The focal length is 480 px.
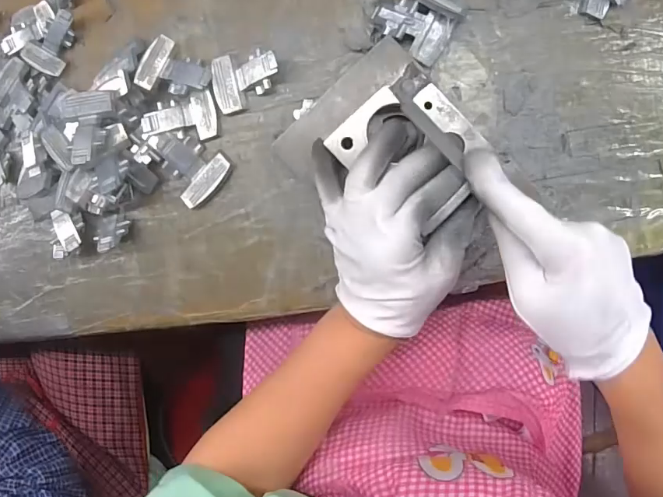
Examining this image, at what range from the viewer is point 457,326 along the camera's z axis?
442mm

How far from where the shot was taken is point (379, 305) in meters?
0.306

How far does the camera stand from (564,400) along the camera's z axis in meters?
0.397

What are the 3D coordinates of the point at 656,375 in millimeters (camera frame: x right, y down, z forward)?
(204, 82, 244)

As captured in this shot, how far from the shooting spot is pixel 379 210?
0.941 feet

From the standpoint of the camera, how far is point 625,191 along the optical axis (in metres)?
0.334

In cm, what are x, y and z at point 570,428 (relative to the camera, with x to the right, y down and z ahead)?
(23.1, 17.9, 40.2)

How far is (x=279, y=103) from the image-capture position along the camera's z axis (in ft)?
1.187

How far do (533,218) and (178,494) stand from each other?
291 millimetres

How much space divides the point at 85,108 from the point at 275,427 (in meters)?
0.287

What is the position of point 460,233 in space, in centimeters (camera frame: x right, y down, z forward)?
(8.1, -0.9, 29.2)

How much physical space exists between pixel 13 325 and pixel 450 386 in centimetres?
44.9

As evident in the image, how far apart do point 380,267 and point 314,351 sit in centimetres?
8.6

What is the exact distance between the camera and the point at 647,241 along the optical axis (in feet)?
1.101

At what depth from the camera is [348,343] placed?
0.323 m

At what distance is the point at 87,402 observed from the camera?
1.923 feet
